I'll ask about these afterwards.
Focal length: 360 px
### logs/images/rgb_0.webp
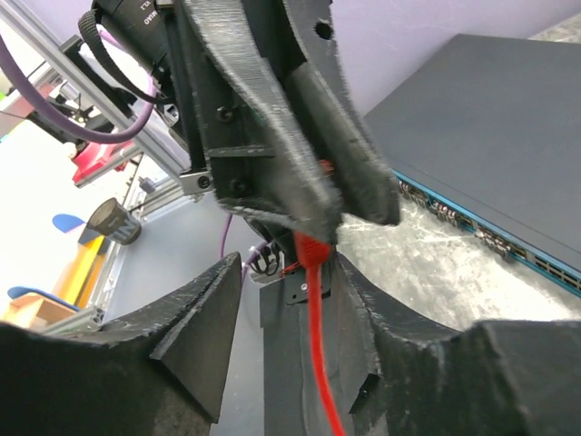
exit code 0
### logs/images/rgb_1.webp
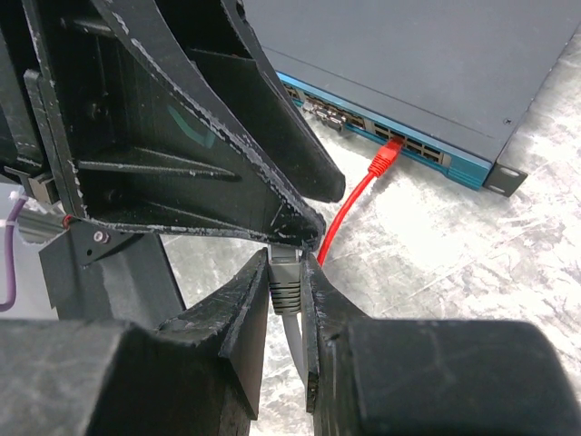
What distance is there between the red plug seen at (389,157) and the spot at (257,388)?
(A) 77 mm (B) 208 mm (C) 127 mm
B
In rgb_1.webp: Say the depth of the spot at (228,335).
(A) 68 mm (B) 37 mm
A
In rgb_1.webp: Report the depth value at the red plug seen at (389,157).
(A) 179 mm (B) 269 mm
B
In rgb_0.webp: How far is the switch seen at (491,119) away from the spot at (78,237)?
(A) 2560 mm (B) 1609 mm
A
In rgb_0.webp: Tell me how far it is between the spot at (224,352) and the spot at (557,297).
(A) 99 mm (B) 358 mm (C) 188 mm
B
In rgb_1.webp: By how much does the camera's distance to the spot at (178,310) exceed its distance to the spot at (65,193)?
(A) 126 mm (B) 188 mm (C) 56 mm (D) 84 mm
B
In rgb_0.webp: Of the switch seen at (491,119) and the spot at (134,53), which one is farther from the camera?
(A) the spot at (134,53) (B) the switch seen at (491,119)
B
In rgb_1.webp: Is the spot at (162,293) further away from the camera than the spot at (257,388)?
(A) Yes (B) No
A
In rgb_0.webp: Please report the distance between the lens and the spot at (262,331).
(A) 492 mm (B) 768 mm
A
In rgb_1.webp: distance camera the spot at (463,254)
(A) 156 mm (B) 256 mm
B
